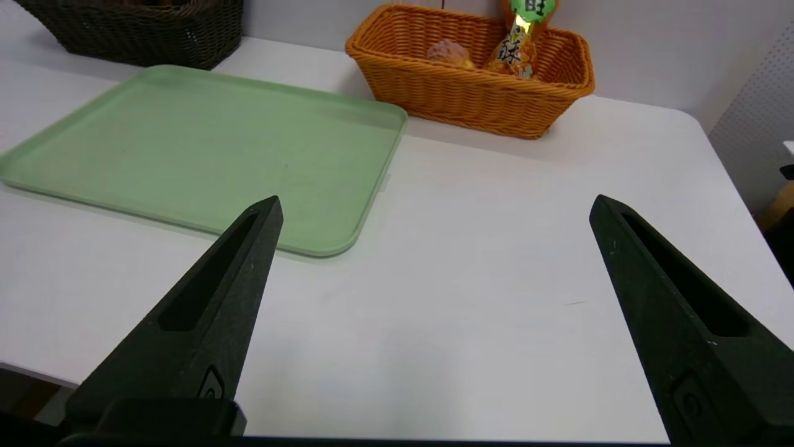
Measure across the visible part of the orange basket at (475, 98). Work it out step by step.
Real size ≈ 27.7 cm
Opposite edges: (346, 51), (592, 92)
Size in pixels = √((592 - 346)² + (92 - 51)²) = 249 px
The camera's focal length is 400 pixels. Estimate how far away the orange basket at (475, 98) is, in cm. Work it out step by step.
Depth = focal length × real size / size in pixels = 400 × 27.7 / 249 = 44.5 cm
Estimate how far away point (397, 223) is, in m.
0.396
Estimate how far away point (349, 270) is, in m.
0.353
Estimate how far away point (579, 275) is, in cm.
36.4
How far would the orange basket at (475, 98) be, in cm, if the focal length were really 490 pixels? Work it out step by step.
Depth = focal length × real size / size in pixels = 490 × 27.7 / 249 = 54.5 cm
